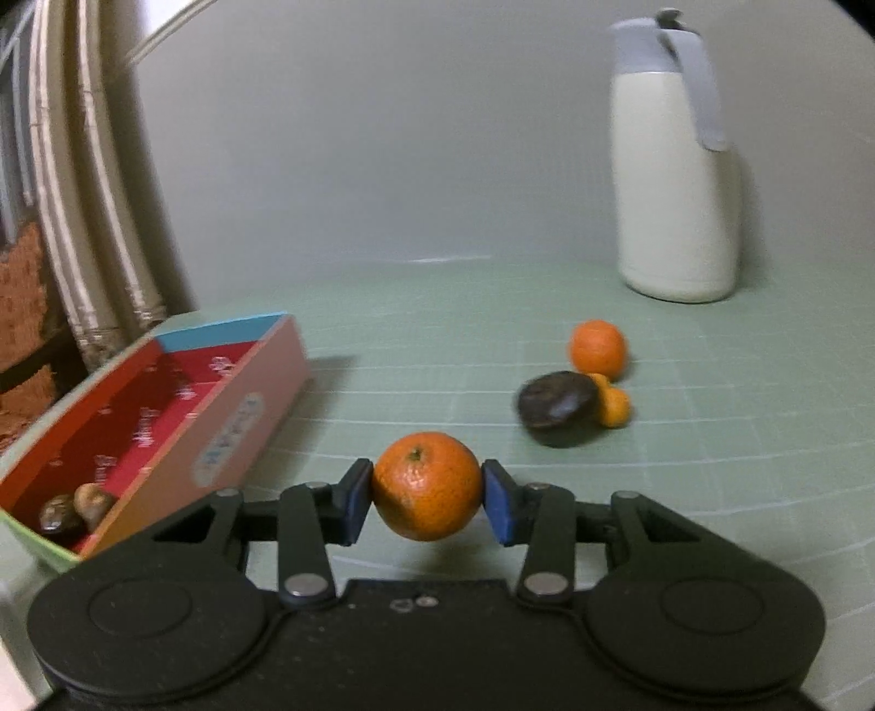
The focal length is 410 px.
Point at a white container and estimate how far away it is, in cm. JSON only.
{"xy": [676, 166], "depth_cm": 26.0}
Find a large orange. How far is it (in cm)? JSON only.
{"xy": [426, 484], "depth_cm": 11.7}
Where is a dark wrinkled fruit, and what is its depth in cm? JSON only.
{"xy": [557, 406], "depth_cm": 19.8}
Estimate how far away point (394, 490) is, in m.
0.119
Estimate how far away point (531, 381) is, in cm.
22.4
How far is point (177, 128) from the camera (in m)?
0.514
